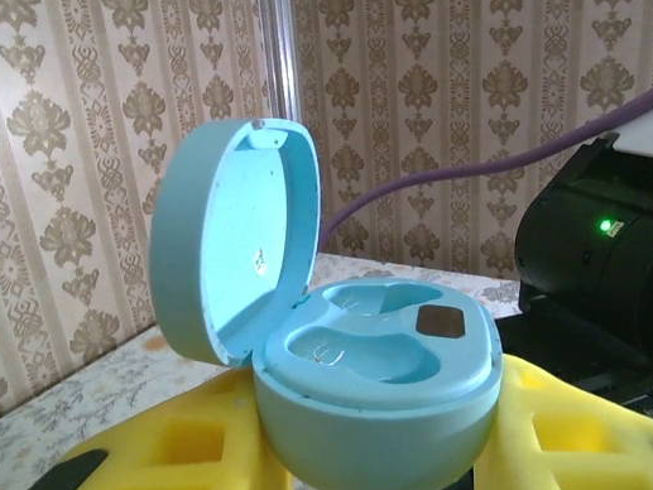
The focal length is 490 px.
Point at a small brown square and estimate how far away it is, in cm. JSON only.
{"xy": [442, 322], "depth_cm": 8.8}
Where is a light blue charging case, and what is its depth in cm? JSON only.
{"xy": [375, 404], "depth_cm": 6.3}
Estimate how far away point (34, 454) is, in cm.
46.6
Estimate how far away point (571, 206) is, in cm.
20.7
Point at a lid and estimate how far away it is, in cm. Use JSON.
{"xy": [238, 203], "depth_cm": 9.0}
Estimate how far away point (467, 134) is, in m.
0.787
